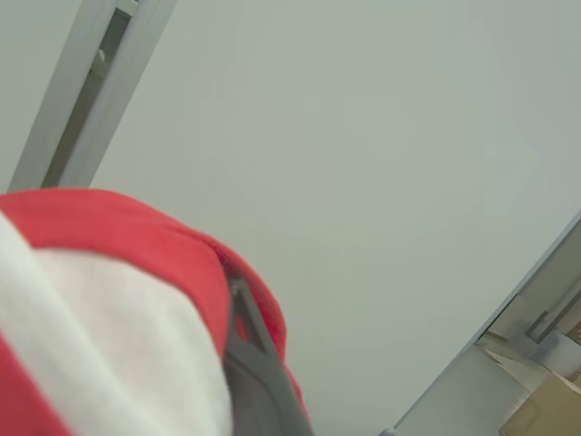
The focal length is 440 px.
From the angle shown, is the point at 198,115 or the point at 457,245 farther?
the point at 457,245

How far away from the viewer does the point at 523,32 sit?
73.9cm

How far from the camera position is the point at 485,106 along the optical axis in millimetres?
761

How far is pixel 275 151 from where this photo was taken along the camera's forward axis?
633mm

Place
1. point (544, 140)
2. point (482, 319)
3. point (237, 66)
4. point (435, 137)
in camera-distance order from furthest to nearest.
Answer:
point (482, 319), point (544, 140), point (435, 137), point (237, 66)

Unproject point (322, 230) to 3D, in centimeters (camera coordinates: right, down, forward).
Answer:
(4.9, 2.1, 72.2)

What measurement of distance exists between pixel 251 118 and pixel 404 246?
37.2 centimetres

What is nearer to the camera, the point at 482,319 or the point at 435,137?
the point at 435,137

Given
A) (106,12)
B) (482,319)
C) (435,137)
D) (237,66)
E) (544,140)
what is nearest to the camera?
(106,12)

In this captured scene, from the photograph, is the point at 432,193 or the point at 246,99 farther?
the point at 432,193

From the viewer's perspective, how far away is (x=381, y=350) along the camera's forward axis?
0.895 m

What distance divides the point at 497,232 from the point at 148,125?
2.236 ft

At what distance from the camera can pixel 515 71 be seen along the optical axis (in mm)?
762

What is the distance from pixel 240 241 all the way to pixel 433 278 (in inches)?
16.26

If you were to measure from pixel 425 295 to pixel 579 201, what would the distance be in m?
0.362

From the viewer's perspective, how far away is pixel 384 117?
691 millimetres

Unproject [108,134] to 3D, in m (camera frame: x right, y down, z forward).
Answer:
(-0.231, -0.109, 0.543)

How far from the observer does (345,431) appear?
37.68 inches

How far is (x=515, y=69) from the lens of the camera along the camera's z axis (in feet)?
2.495

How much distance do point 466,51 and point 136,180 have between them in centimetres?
50.0

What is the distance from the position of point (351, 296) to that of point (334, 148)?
27.6 cm

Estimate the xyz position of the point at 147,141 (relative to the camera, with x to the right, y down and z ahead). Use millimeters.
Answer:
(-181, -100, 550)

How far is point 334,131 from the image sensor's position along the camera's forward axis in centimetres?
66.3
